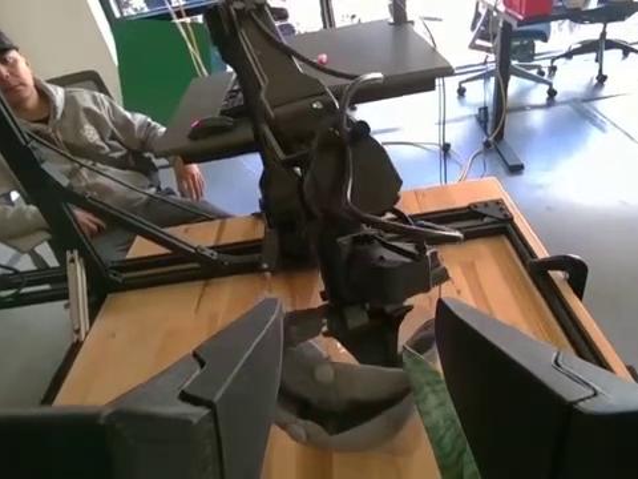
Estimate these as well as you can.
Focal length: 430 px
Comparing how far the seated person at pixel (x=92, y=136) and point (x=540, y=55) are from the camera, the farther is point (x=540, y=55).
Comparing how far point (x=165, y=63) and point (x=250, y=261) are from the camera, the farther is point (x=165, y=63).
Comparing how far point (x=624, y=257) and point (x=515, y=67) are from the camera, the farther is point (x=515, y=67).
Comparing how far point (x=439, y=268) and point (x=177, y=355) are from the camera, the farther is point (x=177, y=355).
